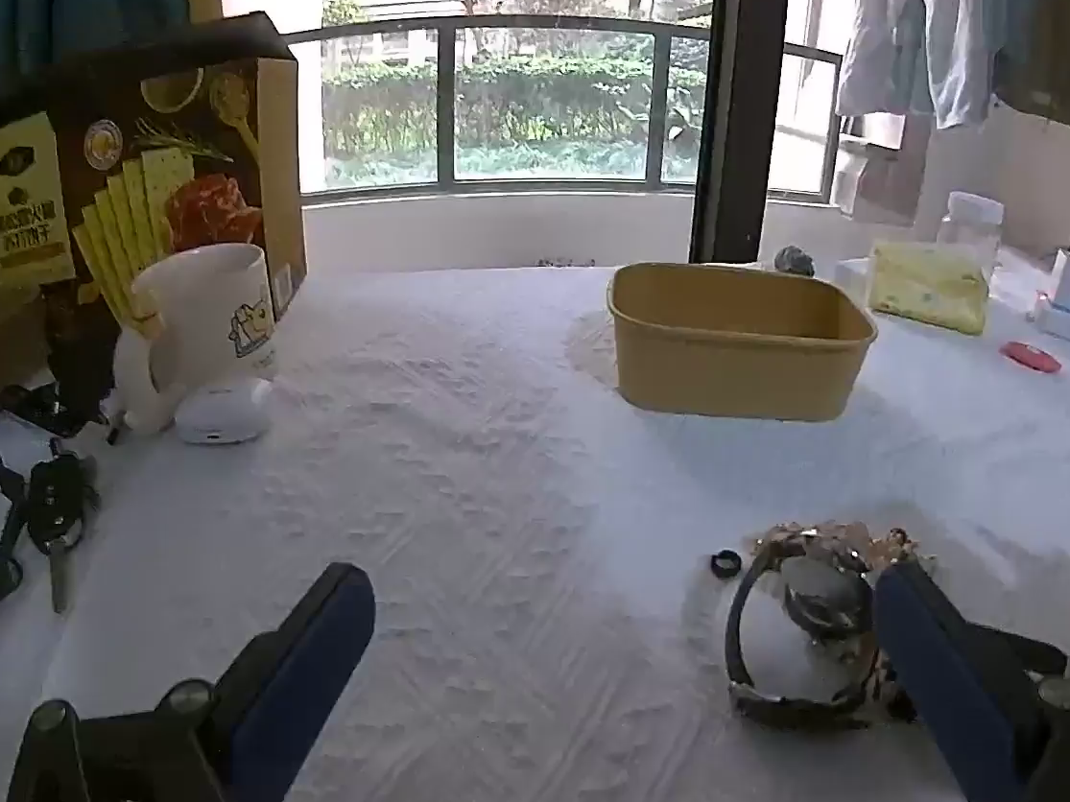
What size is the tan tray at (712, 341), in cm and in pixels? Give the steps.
Actual size ≈ 14.6 cm
Edges: (615, 335), (868, 349)
Size in pixels = √((868 - 615)² + (349 - 335)²) = 253 px
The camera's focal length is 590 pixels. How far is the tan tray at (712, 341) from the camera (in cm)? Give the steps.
Distance = focal length × actual size / size in pixels = 590 × 14.6 / 253 = 34.0 cm
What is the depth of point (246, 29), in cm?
29.9
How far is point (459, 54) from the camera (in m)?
1.718
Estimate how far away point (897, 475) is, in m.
0.305
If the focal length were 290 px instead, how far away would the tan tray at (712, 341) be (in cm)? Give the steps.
Distance = focal length × actual size / size in pixels = 290 × 14.6 / 253 = 16.7 cm
